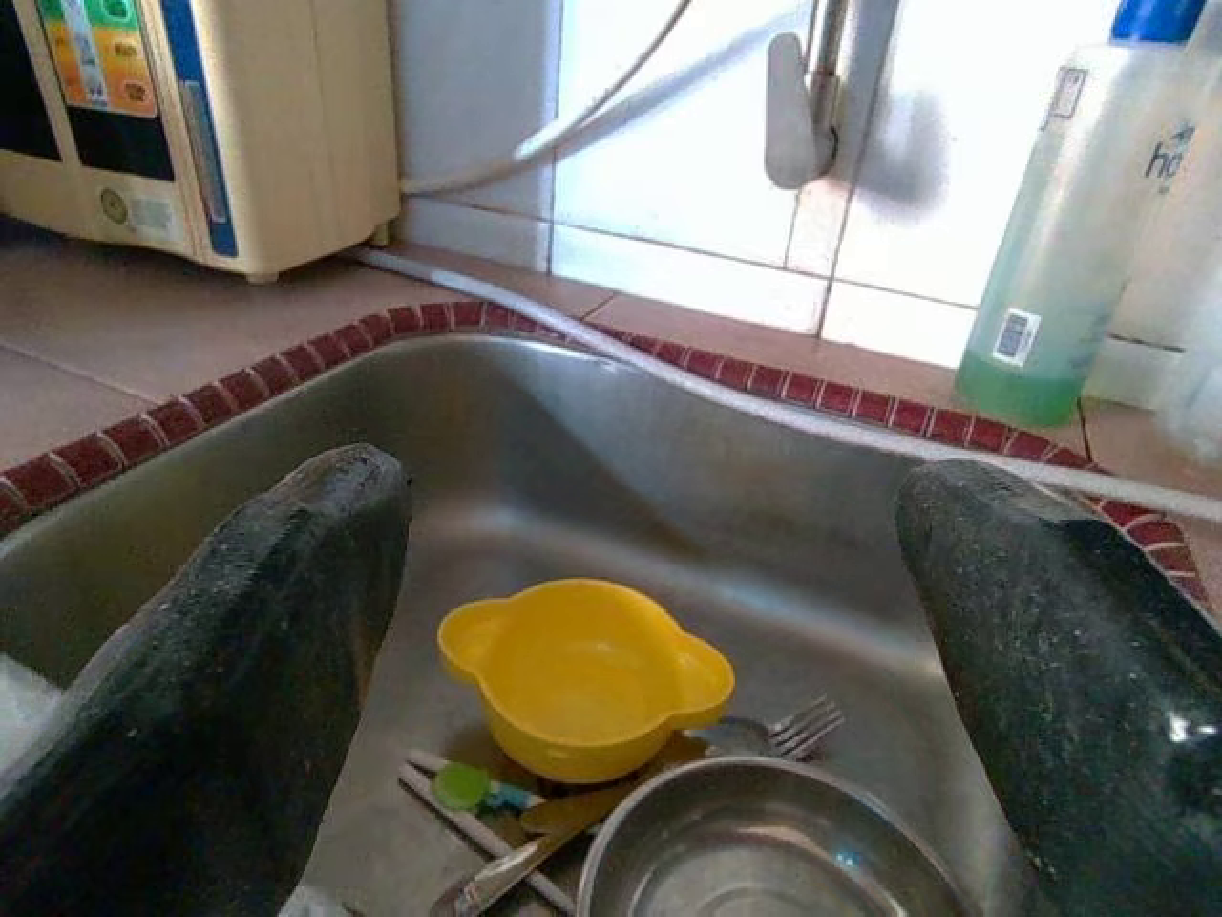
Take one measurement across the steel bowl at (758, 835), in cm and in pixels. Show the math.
Physical size ≈ 13.7 cm
Endpoints: (598, 835), (909, 835)
Size in pixels = 909 - 598 = 311 px
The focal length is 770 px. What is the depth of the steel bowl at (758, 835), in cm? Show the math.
Distance = focal length · physical size / size in pixels = 770 · 13.7 / 311 = 33.9 cm
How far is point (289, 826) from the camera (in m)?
0.067
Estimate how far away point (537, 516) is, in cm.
50.1
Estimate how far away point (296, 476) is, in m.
0.082
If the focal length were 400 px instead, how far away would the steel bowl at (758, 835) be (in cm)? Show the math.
Distance = focal length · physical size / size in pixels = 400 · 13.7 / 311 = 17.6 cm
